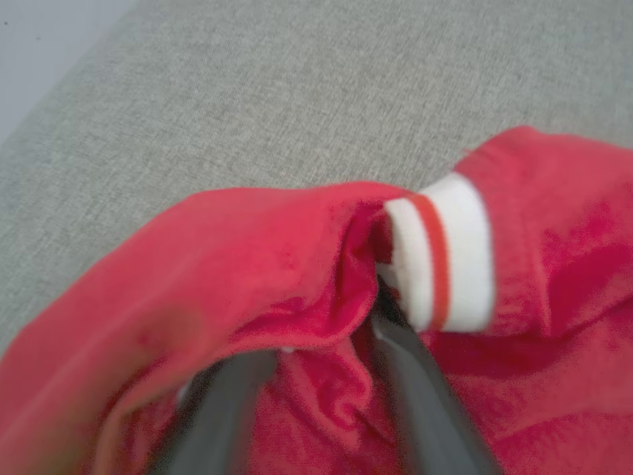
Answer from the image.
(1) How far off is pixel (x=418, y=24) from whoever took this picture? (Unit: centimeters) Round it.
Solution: 15 cm.
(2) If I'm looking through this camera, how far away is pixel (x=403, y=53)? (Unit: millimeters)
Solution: 146 mm.
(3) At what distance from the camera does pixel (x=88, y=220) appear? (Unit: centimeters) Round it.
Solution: 13 cm.
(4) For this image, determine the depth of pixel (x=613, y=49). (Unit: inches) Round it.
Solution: 6 in.
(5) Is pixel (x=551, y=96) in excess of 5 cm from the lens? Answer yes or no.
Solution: Yes.
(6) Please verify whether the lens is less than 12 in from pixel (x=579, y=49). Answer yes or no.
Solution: Yes.
